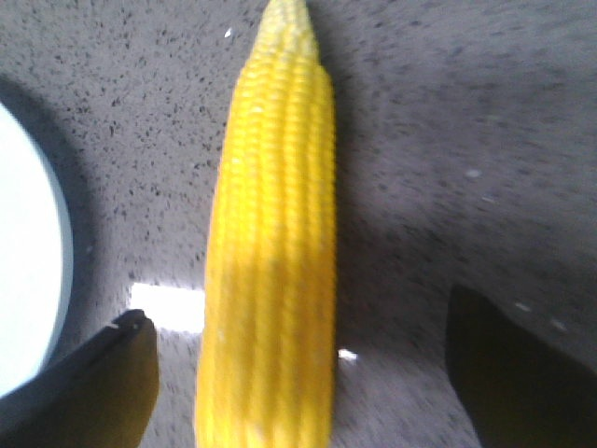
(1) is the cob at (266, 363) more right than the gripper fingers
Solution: No
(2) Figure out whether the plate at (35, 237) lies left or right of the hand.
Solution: Left
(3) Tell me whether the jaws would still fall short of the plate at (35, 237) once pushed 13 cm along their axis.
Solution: No
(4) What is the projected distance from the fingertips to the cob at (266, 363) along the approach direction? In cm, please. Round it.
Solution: ~3 cm
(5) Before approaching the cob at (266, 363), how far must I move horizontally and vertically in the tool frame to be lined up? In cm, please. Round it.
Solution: Left by 1 cm / down by 3 cm
